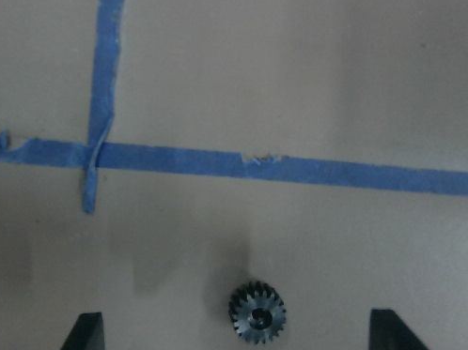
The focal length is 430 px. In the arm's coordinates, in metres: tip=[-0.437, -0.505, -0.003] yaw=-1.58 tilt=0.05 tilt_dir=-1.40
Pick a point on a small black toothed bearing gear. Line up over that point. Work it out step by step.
Small black toothed bearing gear: at (257, 313)
Where the gripper would land: (232, 315)
Error right in the picture ~ 0.010 m
Error up in the picture ~ 0.000 m
Picture right, in the arm's axes = (cos(yaw), sin(yaw)) = (cos(-1.58), sin(-1.58)) = (-0.009, -1.000)
Picture up, in the arm's axes = (-sin(yaw), cos(yaw)) = (1.000, -0.009)
Move = error right * picture right + error up * picture up = 0.010 * (-0.009, -1.000) + 0.000 * (1.000, -0.009) = (0.000, -0.010) m
Goal = tip + move = (-0.437, -0.505) + (0.000, -0.010) = (-0.437, -0.515) m
Length of the move = sqrt(0.000**2 + (-0.010)**2) = 0.010 m
Lined up to begin with (within 0.02 m)? 0.010 < 0.02, so yes
